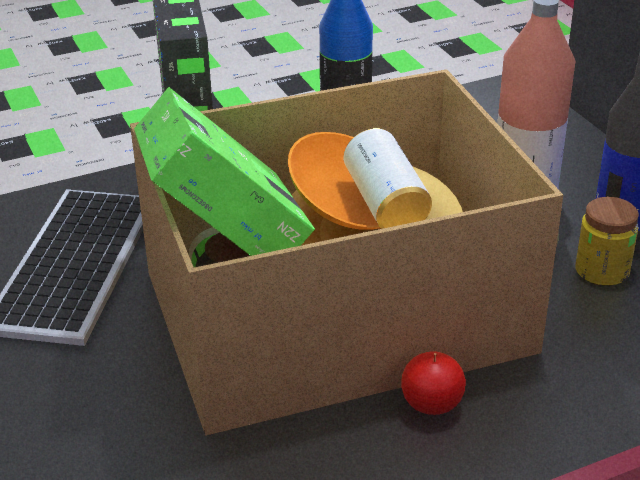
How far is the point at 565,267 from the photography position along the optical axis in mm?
1437

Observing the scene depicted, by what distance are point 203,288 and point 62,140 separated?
6.486 ft

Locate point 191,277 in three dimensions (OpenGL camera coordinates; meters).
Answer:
(-0.123, -0.036, -1.080)

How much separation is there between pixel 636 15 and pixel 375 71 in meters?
1.57

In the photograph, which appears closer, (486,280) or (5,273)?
(486,280)

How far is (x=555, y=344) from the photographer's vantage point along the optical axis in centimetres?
131.7

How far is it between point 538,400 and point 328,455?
245 millimetres

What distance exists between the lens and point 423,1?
364.5 cm

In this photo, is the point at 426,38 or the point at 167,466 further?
the point at 426,38

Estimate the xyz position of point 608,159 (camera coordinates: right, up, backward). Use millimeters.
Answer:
(357, 100, -1394)

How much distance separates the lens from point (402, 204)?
1239 millimetres

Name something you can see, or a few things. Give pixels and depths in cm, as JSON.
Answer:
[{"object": "box", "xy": [218, 178], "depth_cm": 111.9}, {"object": "jar", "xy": [607, 241], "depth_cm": 135.9}]

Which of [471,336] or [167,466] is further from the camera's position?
[471,336]

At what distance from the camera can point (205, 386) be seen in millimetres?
1165

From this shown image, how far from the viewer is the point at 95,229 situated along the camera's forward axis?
1487mm

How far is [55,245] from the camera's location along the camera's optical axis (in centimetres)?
145.9

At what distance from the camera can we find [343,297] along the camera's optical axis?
115.8 centimetres

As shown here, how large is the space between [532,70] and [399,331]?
0.38m
